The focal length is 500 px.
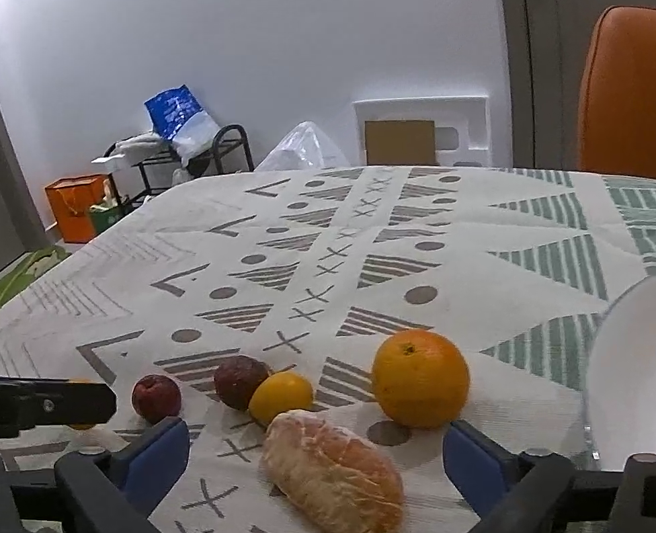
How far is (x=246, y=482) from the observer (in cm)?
19.1

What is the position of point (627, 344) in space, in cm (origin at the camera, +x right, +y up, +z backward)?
(12.3, -3.0, -17.8)

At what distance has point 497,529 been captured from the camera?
2.49 inches

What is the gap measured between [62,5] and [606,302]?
244.8 cm

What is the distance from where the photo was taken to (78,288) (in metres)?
0.372

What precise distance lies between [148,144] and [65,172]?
0.816 metres

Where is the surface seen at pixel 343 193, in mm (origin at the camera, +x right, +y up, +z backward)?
(13, 64, -437)

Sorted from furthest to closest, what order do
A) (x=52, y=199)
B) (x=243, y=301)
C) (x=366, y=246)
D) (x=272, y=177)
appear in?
(x=52, y=199) > (x=272, y=177) > (x=366, y=246) > (x=243, y=301)

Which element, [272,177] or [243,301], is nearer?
[243,301]

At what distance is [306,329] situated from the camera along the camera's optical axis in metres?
0.264

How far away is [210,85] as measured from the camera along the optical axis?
1.846m

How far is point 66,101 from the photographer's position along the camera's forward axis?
213.5 centimetres

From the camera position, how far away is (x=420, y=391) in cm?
18.9

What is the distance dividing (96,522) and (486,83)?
1.645 m

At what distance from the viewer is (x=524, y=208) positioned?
354mm

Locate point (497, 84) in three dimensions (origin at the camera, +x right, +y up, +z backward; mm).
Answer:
(537, 587, -1467)

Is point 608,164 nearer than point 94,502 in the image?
No

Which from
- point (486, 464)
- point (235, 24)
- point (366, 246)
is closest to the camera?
point (486, 464)

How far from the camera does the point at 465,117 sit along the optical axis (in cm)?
154.6

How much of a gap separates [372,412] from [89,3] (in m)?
2.275

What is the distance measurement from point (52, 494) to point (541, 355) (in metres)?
0.210

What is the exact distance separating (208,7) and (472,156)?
110.3cm
